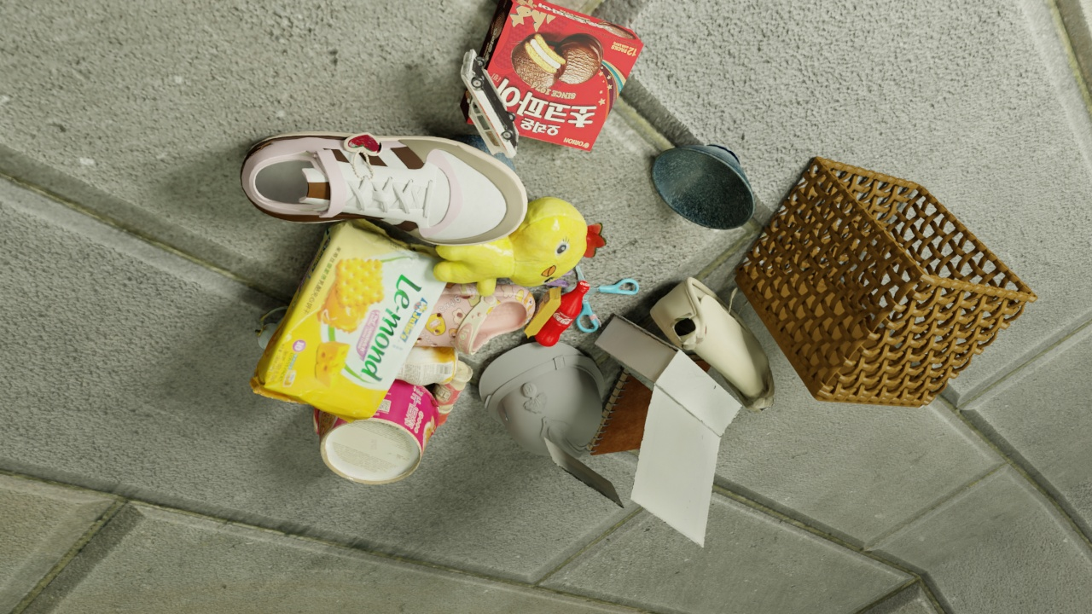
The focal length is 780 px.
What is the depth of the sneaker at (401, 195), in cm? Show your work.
Edges: (244, 159), (526, 206)
True size across the view ≈ 28.7 cm
Size in pixels = √((526 - 244)² + (206 - 159)²) = 286 px
Distance from the camera = focal length · true size / size in pixels = 780 · 28.7 / 286 = 78.3 cm
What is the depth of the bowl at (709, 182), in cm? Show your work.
Edges: (653, 185), (750, 186)
True size across the view ≈ 11.9 cm
Size in pixels = √((750 - 653)² + (186 - 185)²) = 97 px
Distance from the camera = focal length · true size / size in pixels = 780 · 11.9 / 97 = 95.7 cm
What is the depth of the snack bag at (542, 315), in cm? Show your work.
Edges: (559, 287), (531, 337)
True size across the view ≈ 8.0 cm
Size in pixels = √((559 - 531)² + (337 - 287)²) = 57 px
Distance from the camera = focal length · true size / size in pixels = 780 · 8.0 / 57 = 109.5 cm
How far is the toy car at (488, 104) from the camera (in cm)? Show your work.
Edges: (463, 58), (515, 155)
True size across the view ≈ 11.1 cm
Size in pixels = √((515 - 463)² + (155 - 58)²) = 110 px
Distance from the camera = focal length · true size / size in pixels = 780 · 11.1 / 110 = 78.7 cm
